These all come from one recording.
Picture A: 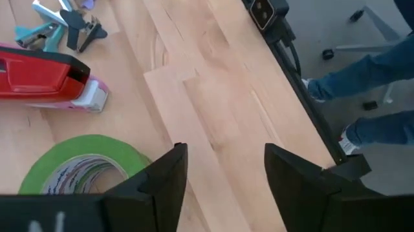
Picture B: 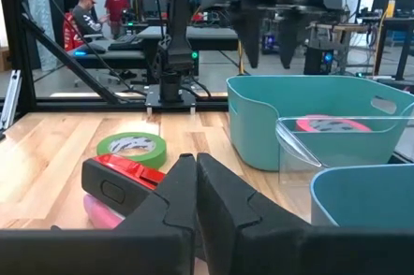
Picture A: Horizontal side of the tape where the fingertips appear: right
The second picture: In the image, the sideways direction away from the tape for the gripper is right.
